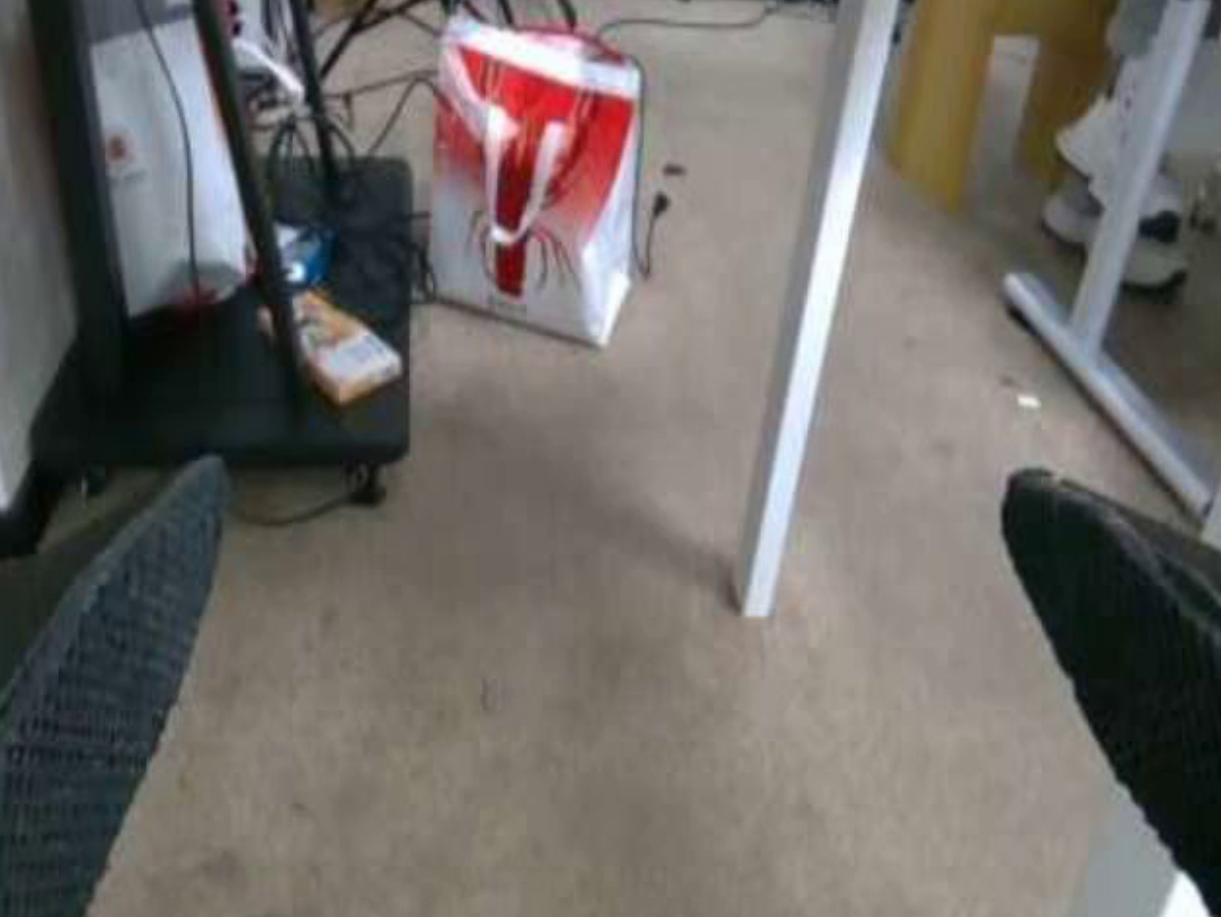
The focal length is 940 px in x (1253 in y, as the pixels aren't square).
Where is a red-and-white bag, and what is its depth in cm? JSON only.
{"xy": [537, 110], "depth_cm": 130.1}
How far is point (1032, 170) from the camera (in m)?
2.018
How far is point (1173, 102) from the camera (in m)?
1.243
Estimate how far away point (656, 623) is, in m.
1.017
